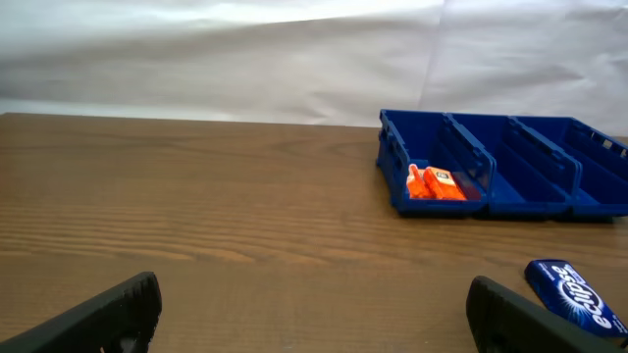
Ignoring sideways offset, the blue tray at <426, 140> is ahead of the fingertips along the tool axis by 38.8 centimeters.
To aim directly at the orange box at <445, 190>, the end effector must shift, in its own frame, down.
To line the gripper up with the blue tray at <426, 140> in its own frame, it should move 15.3 centimeters to the right and 8.9 centimeters down.
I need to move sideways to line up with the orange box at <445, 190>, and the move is 14.9 centimeters to the right.
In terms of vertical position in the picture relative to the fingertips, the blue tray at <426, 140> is further up.
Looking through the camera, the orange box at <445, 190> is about 38.0 centimeters away.
